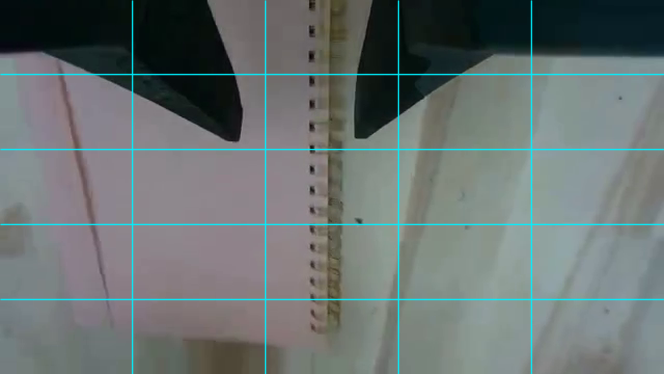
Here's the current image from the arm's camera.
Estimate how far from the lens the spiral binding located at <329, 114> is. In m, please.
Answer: Depth: 0.139 m.
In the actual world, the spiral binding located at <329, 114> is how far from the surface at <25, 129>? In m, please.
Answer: Somewhere around 0.137 m.
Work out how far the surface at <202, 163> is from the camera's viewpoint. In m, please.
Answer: It's roughly 0.149 m from the lens.
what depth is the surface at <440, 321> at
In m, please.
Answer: 0.164 m, roughly.
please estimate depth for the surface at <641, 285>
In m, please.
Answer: Around 0.150 m.
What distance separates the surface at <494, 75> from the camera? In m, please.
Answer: Looks like 0.129 m.
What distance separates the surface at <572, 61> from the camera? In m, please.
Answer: The surface at <572, 61> sits about 0.126 m away.
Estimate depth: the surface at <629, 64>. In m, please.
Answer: Estimated at 0.125 m.
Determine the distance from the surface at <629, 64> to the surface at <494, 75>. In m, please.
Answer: Around 0.049 m.
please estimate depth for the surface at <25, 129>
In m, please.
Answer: Close to 0.150 m.
